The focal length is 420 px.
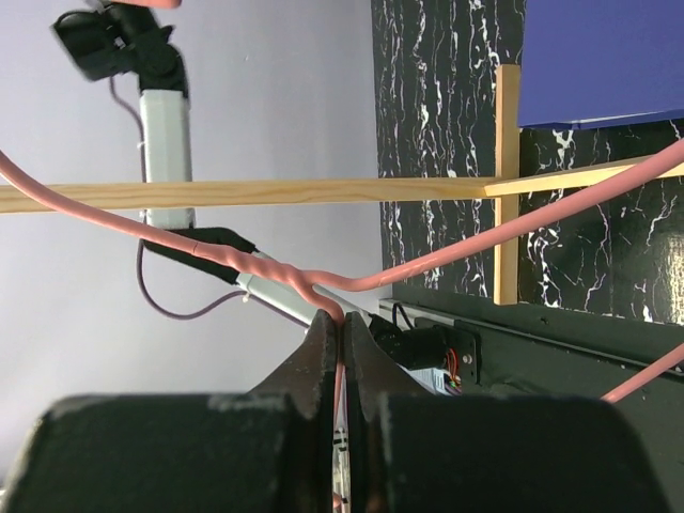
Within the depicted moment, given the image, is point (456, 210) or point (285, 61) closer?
point (456, 210)

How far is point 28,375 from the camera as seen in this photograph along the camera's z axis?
2.609 ft

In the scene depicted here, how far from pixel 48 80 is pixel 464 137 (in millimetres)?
784

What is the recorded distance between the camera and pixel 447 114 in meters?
0.63

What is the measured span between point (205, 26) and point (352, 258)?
57.6 centimetres

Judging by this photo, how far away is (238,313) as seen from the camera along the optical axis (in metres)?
0.90

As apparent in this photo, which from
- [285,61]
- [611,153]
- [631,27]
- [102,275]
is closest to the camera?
[631,27]

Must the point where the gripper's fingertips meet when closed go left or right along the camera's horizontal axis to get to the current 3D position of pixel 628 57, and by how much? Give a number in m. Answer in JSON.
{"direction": "right", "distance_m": 0.190}

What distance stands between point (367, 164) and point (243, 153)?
274mm

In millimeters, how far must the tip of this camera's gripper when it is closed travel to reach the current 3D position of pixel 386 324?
495

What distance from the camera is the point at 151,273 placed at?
0.85m

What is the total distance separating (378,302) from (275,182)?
61.1 cm

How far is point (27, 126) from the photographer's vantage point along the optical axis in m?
0.79

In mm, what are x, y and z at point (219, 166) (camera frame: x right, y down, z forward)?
(-266, -199, 875)

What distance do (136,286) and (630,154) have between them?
2.753ft

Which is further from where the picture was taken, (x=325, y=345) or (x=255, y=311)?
(x=255, y=311)

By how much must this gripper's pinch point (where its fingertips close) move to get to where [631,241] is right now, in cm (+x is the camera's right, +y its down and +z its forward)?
(24.1, -3.6, 19.8)

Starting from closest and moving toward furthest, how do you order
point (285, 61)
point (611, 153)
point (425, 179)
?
point (611, 153) < point (425, 179) < point (285, 61)

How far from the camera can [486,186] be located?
0.46m

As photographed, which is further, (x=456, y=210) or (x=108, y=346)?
(x=108, y=346)

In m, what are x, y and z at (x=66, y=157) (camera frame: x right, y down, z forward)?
(-0.544, -0.201, 0.805)

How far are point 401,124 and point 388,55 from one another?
0.17 m

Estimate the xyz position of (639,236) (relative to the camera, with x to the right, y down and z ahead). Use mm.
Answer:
(241, -20, 340)

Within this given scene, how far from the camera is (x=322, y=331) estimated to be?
117 millimetres

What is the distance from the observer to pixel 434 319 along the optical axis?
704 millimetres

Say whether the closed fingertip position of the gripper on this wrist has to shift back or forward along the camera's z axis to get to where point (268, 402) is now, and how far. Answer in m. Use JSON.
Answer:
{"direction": "back", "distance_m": 0.108}

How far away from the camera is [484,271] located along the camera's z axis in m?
0.56
